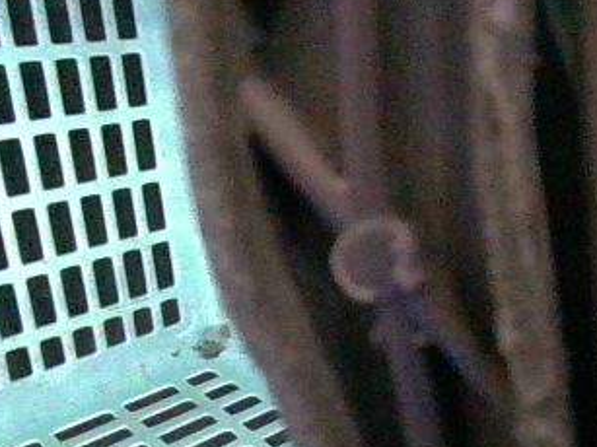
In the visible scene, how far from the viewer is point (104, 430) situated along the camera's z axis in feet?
1.038

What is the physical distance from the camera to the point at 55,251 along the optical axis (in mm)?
320

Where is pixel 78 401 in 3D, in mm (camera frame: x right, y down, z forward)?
(-88, 73, 329)

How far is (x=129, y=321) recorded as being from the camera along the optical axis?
34.1cm

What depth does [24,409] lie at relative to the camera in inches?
12.55

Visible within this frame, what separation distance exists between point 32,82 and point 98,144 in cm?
3.3

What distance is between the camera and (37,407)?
32.2 centimetres

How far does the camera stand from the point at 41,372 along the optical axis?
1.056ft

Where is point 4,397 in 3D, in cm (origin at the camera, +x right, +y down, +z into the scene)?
(-11.2, 6.8, 31.5)

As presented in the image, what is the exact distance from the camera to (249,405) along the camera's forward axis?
31.8 centimetres

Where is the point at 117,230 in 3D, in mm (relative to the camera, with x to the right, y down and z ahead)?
(-73, 3, 333)

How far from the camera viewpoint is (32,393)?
320mm

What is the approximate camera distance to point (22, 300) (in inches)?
12.44
